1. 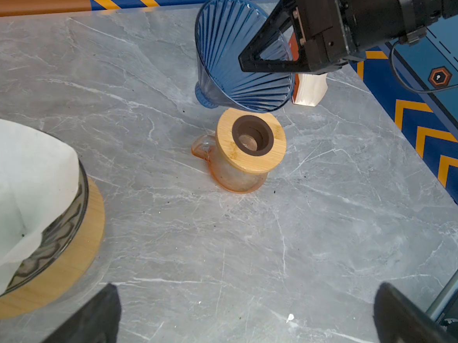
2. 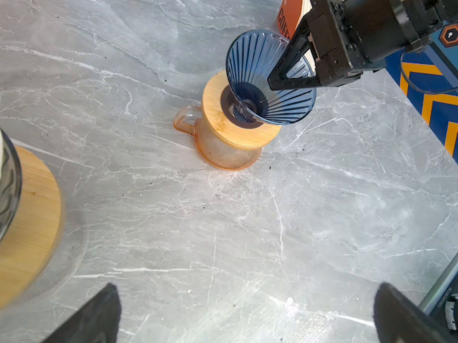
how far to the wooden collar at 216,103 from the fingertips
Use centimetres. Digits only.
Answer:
22.9
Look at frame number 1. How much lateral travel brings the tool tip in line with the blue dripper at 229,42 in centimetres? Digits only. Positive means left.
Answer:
1.6
